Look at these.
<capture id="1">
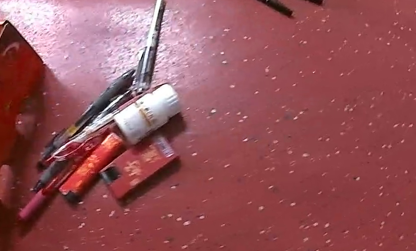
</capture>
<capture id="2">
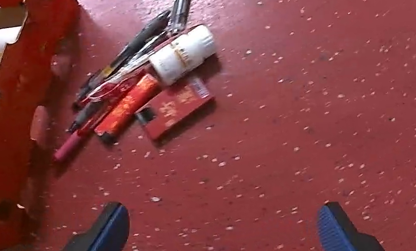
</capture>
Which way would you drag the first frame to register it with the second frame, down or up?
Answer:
up
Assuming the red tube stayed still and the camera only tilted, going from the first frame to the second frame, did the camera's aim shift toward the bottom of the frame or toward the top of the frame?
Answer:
toward the bottom of the frame
